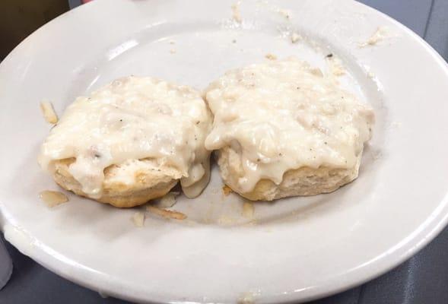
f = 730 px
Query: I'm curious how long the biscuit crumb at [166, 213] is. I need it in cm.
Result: 2.0 cm
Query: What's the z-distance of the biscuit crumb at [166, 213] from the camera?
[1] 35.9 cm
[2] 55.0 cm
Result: [1]
